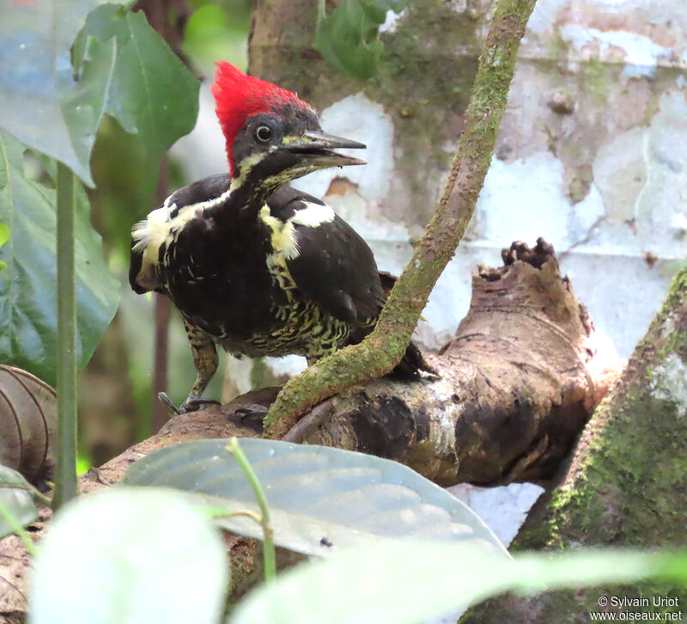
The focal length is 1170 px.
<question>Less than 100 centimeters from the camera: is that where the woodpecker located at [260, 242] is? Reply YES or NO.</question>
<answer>YES</answer>
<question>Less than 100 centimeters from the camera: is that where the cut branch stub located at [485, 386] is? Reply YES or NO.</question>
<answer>YES</answer>
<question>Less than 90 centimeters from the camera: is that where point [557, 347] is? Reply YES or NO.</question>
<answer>YES</answer>
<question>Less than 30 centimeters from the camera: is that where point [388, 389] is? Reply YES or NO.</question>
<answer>NO</answer>
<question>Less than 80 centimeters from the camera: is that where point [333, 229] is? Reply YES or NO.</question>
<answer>YES</answer>
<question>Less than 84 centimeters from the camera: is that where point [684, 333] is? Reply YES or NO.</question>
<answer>YES</answer>
